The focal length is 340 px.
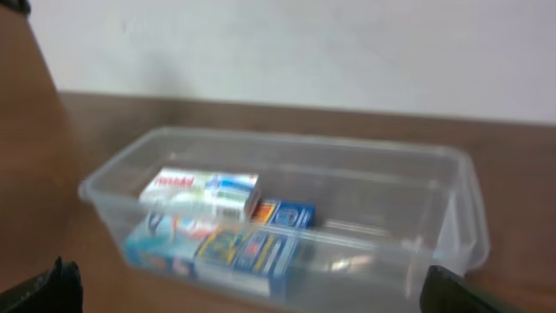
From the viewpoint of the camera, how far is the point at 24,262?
0.355 metres

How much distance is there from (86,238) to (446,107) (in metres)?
0.571

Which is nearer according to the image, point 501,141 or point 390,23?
point 501,141

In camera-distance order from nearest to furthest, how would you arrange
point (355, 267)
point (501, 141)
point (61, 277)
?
1. point (61, 277)
2. point (355, 267)
3. point (501, 141)

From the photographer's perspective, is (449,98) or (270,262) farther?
(449,98)

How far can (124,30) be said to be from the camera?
0.761 m

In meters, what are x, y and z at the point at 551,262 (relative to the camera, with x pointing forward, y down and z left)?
(0.314, 0.093, -0.238)

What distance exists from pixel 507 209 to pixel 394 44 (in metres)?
0.309

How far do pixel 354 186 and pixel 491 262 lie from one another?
13.6 cm

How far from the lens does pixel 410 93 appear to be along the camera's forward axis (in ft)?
1.971

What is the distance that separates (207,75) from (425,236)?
0.557 metres

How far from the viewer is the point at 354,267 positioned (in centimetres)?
22.9

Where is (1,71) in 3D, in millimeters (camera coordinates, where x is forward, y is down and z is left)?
(826, -218, 709)

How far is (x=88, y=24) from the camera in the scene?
2.609ft

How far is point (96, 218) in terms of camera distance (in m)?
0.414

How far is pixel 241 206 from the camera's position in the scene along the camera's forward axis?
32.3 cm

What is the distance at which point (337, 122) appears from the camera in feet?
2.006

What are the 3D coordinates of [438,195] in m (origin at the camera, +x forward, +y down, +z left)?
(0.316, 0.035, -0.143)

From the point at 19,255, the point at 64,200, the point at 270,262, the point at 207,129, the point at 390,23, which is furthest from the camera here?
the point at 207,129

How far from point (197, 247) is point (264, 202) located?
0.328 ft

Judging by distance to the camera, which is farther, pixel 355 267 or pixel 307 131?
pixel 307 131

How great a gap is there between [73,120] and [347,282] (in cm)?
72.6

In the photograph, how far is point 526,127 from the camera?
1.765ft
